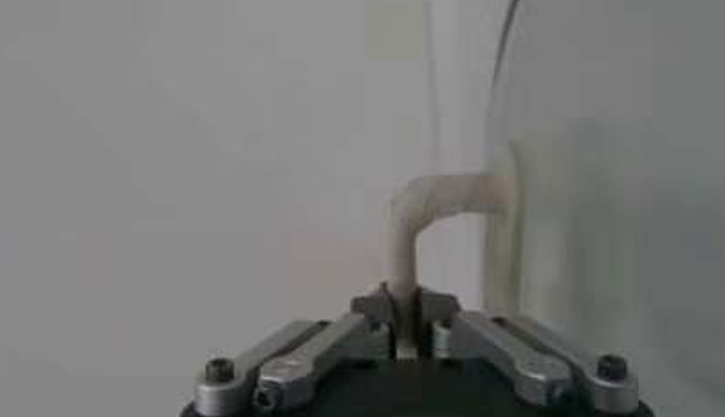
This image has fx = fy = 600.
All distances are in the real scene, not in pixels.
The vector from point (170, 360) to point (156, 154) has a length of 18.0 centimeters.
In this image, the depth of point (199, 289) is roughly 52.9 centimeters.
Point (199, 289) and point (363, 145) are 19.3 centimeters apart.
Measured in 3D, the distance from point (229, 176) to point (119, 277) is 12.8 centimeters.
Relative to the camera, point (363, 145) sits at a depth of 53.4 centimeters.
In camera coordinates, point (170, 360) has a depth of 53.0 centimeters.
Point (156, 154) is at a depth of 51.0 centimeters.
